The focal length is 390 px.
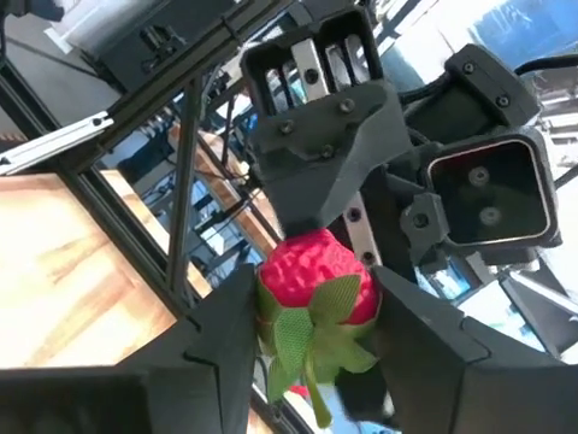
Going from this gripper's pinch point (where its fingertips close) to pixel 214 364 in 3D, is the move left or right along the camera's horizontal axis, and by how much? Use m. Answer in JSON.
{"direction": "left", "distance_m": 0.020}

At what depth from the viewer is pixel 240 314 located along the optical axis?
0.08 metres

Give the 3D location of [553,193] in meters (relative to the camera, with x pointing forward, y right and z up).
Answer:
(0.161, 0.109, 0.010)

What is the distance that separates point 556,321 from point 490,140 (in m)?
4.91

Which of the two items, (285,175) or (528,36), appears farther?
(528,36)

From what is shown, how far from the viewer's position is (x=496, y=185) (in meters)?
0.17

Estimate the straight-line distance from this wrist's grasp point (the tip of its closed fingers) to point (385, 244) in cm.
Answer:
7.0

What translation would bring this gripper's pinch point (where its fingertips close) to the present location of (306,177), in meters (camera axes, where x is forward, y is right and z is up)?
(0.007, -0.004, 0.029)

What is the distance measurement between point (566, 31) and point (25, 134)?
11.477 ft

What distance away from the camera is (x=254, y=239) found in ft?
5.12

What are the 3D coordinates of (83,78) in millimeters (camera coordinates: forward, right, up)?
(3512, -1871, 1257)

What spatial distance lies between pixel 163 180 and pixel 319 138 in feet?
5.08

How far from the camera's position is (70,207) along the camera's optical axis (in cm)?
50.0

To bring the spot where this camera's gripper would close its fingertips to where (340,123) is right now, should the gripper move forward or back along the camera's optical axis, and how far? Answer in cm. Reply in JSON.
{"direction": "forward", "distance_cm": 3.8}

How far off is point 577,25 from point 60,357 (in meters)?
3.58

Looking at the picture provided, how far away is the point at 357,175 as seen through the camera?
0.403 feet

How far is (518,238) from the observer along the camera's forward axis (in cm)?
16.8

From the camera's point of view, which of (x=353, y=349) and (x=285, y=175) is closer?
(x=353, y=349)

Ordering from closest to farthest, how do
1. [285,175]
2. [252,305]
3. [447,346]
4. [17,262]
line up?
[447,346]
[252,305]
[285,175]
[17,262]

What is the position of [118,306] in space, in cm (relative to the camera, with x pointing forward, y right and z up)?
(45.5, -19.9, -10.5)

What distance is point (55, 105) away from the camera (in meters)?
2.63

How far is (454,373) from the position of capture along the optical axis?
0.06m

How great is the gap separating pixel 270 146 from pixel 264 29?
0.43 metres

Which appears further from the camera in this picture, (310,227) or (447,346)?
(310,227)

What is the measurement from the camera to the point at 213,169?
5.184 feet

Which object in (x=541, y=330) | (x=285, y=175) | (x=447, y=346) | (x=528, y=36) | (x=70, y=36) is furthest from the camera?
(x=541, y=330)

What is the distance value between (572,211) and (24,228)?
433.9 cm
